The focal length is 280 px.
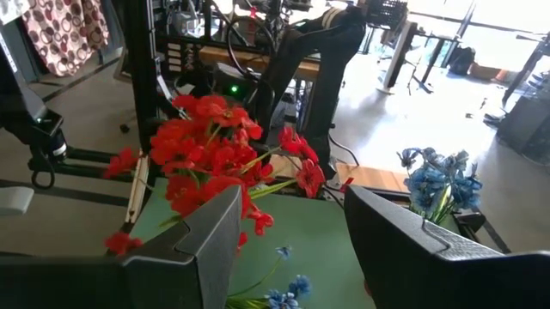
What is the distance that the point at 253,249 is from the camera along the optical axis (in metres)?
0.539

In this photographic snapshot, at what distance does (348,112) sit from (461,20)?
2382 millimetres

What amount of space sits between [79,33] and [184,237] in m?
3.778

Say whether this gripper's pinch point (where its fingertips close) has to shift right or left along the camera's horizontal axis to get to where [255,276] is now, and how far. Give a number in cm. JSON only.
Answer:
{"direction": "left", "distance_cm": 4.2}

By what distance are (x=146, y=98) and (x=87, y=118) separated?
2.245 metres

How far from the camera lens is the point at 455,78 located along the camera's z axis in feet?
14.235

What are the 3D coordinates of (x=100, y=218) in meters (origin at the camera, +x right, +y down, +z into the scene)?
(-1.019, 0.396, 1.620)

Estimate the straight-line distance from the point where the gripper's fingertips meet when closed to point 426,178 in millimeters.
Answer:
278

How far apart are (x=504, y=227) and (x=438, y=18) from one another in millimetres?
3139

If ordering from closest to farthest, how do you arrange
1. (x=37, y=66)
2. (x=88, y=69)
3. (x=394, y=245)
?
1. (x=394, y=245)
2. (x=37, y=66)
3. (x=88, y=69)

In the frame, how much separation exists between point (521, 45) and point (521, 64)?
25.8 centimetres

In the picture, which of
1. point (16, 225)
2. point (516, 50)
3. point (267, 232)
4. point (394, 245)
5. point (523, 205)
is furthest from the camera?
point (516, 50)

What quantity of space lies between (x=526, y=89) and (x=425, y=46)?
133.0cm

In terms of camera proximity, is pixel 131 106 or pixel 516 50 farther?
pixel 516 50

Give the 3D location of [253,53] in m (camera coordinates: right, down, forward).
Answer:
(-0.108, -0.542, 1.539)

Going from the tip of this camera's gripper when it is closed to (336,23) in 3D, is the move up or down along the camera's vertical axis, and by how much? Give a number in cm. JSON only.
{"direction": "up", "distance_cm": 22.6}

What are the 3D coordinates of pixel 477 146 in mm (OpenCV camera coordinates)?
(2171, -51, 2925)

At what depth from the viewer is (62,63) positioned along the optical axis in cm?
280.4

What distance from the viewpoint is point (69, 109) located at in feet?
7.891

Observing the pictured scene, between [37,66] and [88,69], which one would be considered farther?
[88,69]

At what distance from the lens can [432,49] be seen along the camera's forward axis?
4.027 metres

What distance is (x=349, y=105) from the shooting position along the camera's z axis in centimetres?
335.5

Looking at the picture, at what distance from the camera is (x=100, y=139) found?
2.120m

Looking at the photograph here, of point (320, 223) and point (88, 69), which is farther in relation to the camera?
point (88, 69)

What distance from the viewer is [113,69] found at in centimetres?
322.0

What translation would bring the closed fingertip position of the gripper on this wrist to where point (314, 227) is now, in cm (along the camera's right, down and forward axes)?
(7.8, 14.9, 49.8)

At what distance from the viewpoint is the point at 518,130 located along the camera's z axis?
292.4 centimetres
